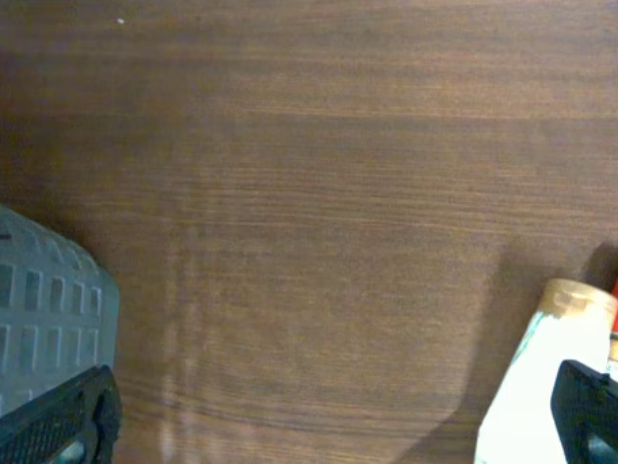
Could you work out how far sideways the hand has to go to line up with the grey basket at [10, 293], in cm? Round it.
left by 19 cm
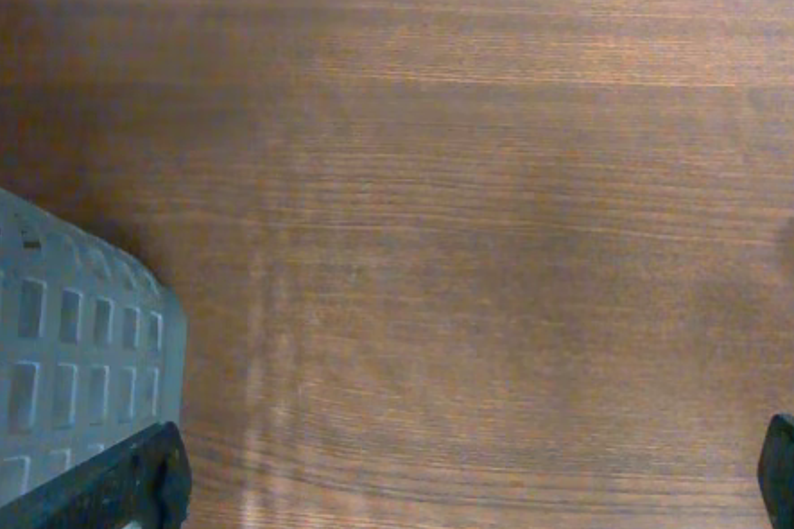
Could you work out how far sideways the hand has to go to line up with the grey basket at [43, 323], in cm? Round it.
left by 18 cm
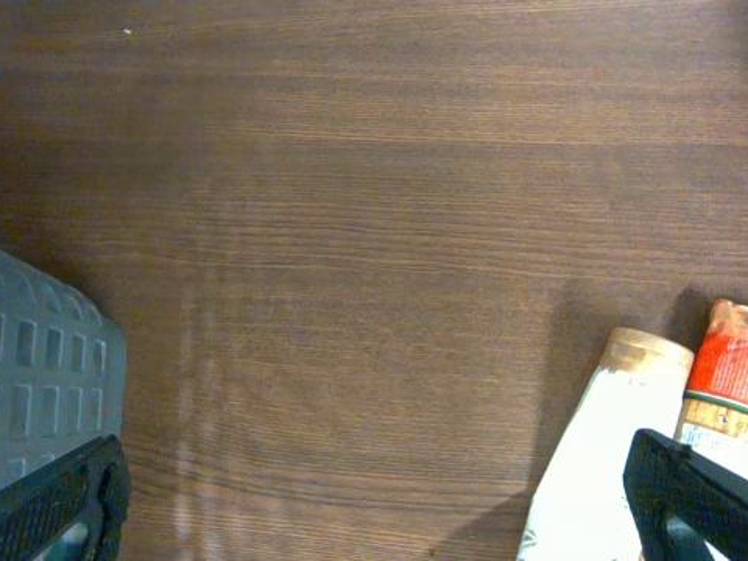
Could you work out how far sideways the hand has to go to line up with the grey basket at [2, 351], in cm? Round it.
left by 18 cm
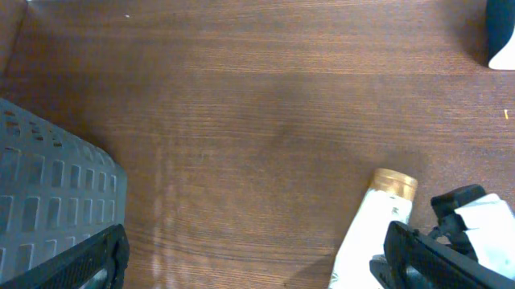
Could you work out how far sideways the hand has to go to line up with the white tube at [385, 207], in cm? Round it.
right by 15 cm
